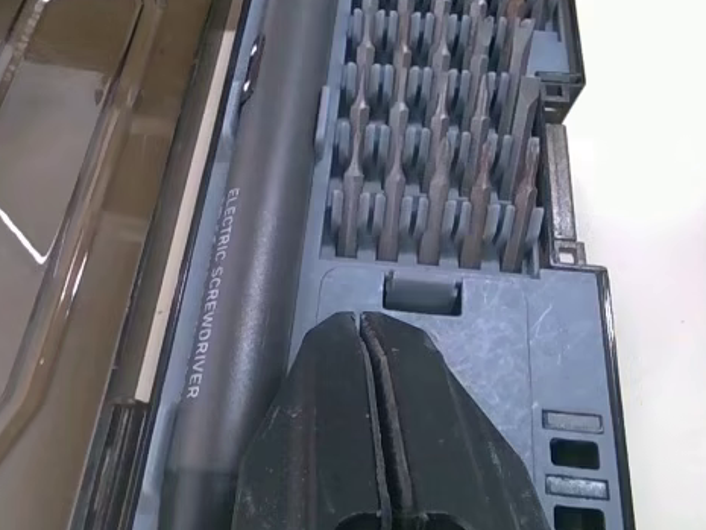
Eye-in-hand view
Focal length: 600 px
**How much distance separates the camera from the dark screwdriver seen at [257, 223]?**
4.1 inches

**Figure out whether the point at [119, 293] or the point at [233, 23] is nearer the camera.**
The point at [119, 293]

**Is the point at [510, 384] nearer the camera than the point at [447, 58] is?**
Yes

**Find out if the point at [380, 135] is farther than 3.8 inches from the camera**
Yes

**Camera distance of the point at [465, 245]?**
5.4 inches

